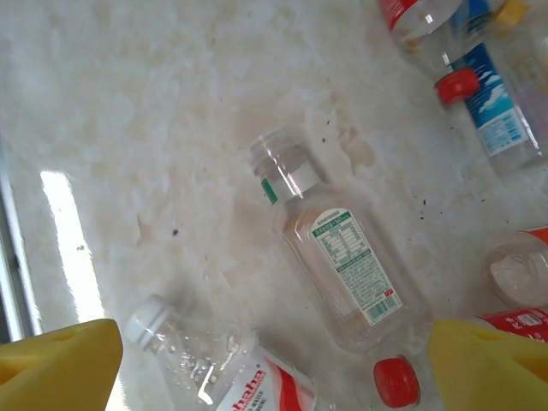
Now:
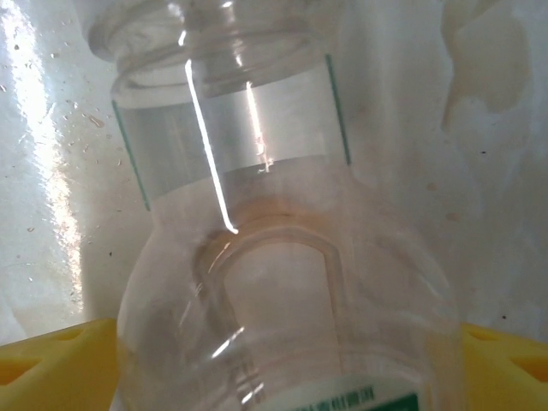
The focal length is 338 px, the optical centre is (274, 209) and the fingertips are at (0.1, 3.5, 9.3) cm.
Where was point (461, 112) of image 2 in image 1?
[357, 169]
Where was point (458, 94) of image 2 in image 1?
[354, 165]
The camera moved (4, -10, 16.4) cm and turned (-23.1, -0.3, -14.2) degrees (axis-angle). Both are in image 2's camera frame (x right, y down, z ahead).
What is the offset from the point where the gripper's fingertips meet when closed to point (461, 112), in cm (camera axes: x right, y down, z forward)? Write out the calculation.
In image 1: (357, 169)
Lens distortion: small
With the camera's turn undone = (357, 169) rotated by (23.1, 0.3, 14.2) degrees = (396, 43)
Disparity in y = 43 - 112 = -69 px
Pixels from centre = 43 - 209 = -166 px
Depth = (focal length * move down - pixels from centre * move ahead) / disparity = (338 * (-10) - (-166) * 16.4) / (-69) = (-3380 - (-2722.4)) / (-69) = -657.6 / (-69) = 9.5 cm
Right of the camera = (x - centre x) * depth / focal length = (461 - 274) * 9.5 / 338 = 5.3 cm
Down from the camera = (y - centre y) * depth / focal length = (112 - 209) * 9.5 / 338 = -2.7 cm
From the fingertips = (right, down, depth) - fingertips = (5.3, -2.7, 9.5) - (0.1, 3.5, 9.3) = (5.2, -6.2, 0.2) cm
Between the fingers? no
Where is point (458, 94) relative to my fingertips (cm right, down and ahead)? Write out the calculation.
In image 1: (354, 165)
Lens distortion: small
With the camera's turn undone = (354, 165) rotated by (23.1, 0.3, 14.2) degrees = (395, 37)
Disparity in x = 395 - 458 = -63 px
Pixels from centre = 395 - 274 = 121 px
Depth = (focal length * move right - pixels from centre * move ahead) / disparity = (338 * 4 - 121 * 16.4) / (-63) = (1352 - 1984.4) / (-63) = -632.4 / (-63) = 10.0 cm
Right of the camera = (x - centre x) * depth / focal length = (458 - 274) * 10.0 / 338 = 5.4 cm
Down from the camera = (y - centre y) * depth / focal length = (94 - 209) * 10.0 / 338 = -3.4 cm
From the fingertips = (right, down, depth) - fingertips = (5.4, -3.4, 10.0) - (0.1, 3.5, 9.3) = (5.3, -6.9, 0.7) cm
Between the fingers? no
